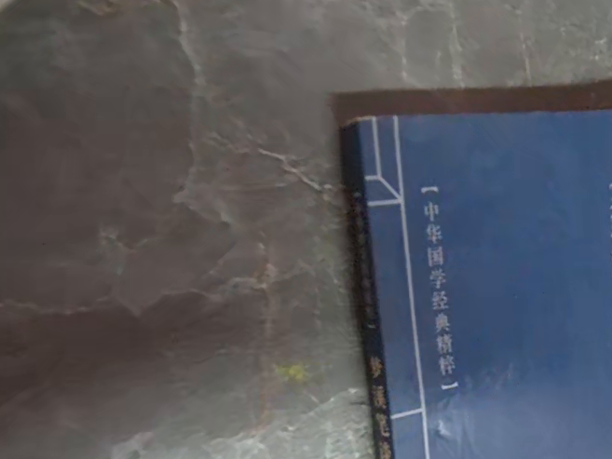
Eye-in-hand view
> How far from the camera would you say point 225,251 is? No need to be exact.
15 cm.
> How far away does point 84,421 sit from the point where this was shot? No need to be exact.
14 cm.
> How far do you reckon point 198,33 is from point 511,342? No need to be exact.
11 cm.
